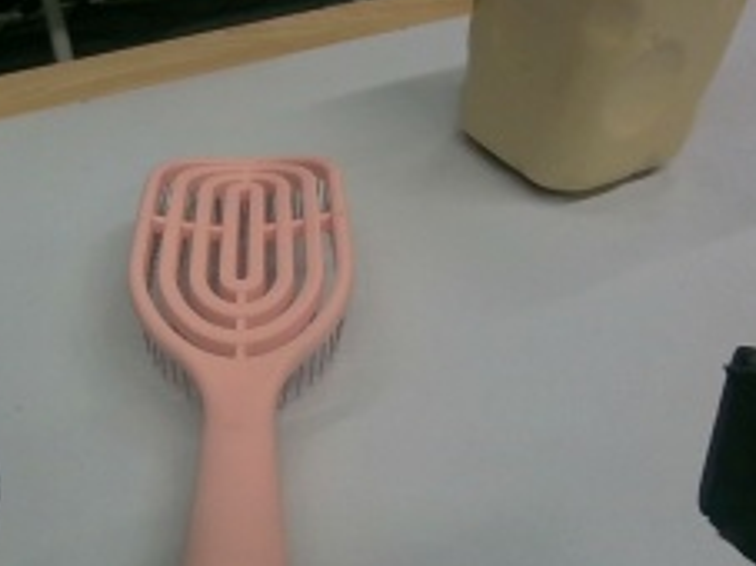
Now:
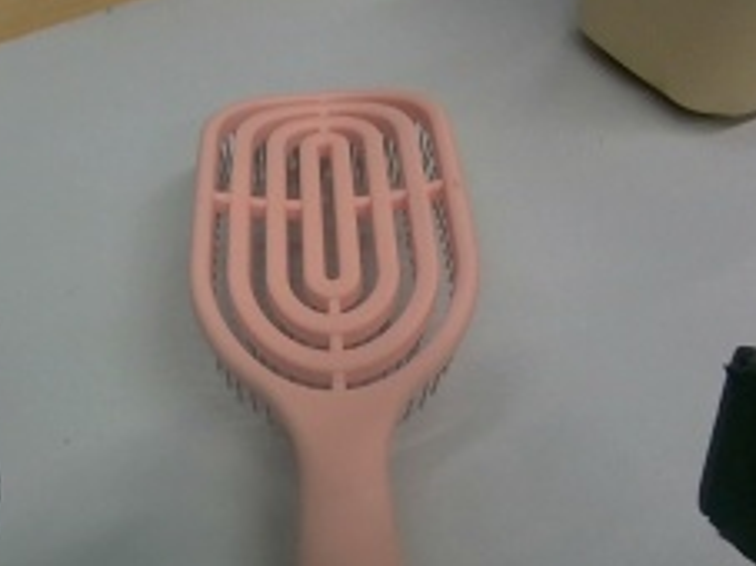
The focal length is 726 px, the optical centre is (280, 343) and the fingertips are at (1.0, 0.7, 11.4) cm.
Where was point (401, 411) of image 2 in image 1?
[288, 372]
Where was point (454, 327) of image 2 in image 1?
[334, 309]
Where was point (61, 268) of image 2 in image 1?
[24, 287]
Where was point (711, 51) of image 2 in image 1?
[551, 138]
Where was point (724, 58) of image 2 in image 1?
[561, 143]
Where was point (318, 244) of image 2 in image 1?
[232, 255]
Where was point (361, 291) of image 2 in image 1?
[263, 288]
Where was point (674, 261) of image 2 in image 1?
[526, 292]
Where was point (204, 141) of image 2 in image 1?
[148, 186]
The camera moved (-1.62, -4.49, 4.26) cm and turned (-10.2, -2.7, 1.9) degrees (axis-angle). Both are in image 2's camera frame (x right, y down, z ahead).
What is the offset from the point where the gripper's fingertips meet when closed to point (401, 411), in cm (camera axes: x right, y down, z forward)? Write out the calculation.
Match in image 1: (288, 372)
Lens distortion: small
Without the rotation = (288, 372) rotated by (10.2, 2.7, -1.9) degrees = (321, 241)
Shift in y = 241 - 411 = -170 px
Pixels from centre = 241 - 343 = -102 px
Depth = (focal length * move down - pixels from centre * move ahead) / shift = (726 * (-4.49) - (-102) * 4.26) / (-170) = (-3259.74 - (-434.52)) / (-170) = -2825.22 / (-170) = 16.6 cm
Right of the camera = (x - centre x) * depth / focal length = (401 - 280) * 16.6 / 726 = 2.8 cm
Down from the camera = (y - centre y) * depth / focal length = (411 - 343) * 16.6 / 726 = 1.6 cm
From the fingertips = (right, down, depth) - fingertips = (2.8, 1.6, 16.6) - (1.0, 0.7, 11.4) = (1.8, 0.9, 5.2) cm
Between the fingers? no
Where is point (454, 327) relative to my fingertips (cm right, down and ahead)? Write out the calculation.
Match in image 1: (334, 309)
Lens distortion: small
Without the rotation = (334, 309) rotated by (10.2, 2.7, -1.9) degrees = (367, 174)
Shift in y = 174 - 327 = -153 px
Pixels from centre = 174 - 343 = -169 px
Depth = (focal length * move down - pixels from centre * move ahead) / shift = (726 * (-4.49) - (-169) * 4.26) / (-153) = (-3259.74 - (-719.94)) / (-153) = -2539.8 / (-153) = 16.6 cm
Right of the camera = (x - centre x) * depth / focal length = (454 - 280) * 16.6 / 726 = 4.0 cm
Down from the camera = (y - centre y) * depth / focal length = (327 - 343) * 16.6 / 726 = -0.4 cm
From the fingertips = (right, down, depth) - fingertips = (4.0, -0.4, 16.6) - (1.0, 0.7, 11.4) = (3.0, -1.1, 5.2) cm
Between the fingers? no
